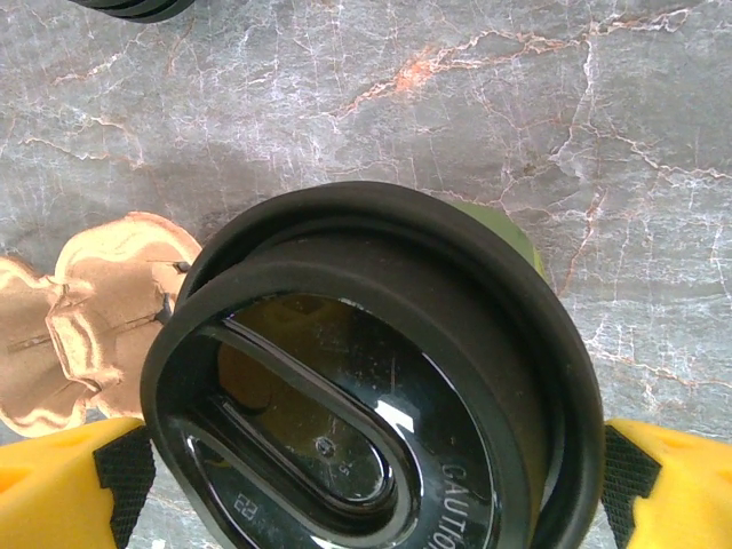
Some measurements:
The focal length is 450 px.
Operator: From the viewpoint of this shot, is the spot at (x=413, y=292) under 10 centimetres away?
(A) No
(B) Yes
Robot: B
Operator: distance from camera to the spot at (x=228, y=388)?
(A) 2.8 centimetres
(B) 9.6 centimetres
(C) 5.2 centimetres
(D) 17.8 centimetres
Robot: B
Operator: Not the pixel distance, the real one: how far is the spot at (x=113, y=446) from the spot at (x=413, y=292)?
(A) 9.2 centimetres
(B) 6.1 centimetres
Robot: B
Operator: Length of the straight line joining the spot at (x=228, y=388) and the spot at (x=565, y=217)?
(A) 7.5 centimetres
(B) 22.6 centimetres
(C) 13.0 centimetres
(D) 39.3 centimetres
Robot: C
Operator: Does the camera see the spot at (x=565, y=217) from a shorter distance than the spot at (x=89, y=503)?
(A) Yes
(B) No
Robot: B
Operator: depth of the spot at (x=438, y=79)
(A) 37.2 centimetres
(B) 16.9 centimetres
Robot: B
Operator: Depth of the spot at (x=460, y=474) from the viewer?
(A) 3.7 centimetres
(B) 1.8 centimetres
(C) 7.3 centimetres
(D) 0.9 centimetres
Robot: C
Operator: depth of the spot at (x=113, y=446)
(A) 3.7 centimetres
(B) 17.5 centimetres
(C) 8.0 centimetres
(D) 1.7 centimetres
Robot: C
